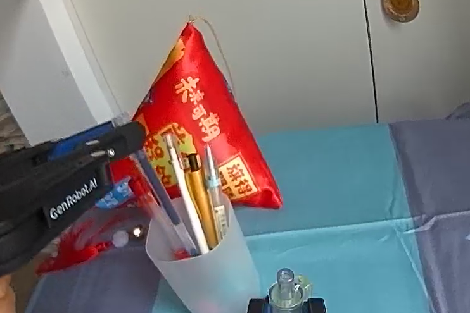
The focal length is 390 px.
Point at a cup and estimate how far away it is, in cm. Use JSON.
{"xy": [215, 283], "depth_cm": 28.4}
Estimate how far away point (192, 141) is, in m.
0.364
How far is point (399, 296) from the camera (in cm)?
30.8
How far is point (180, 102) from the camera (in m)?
0.355
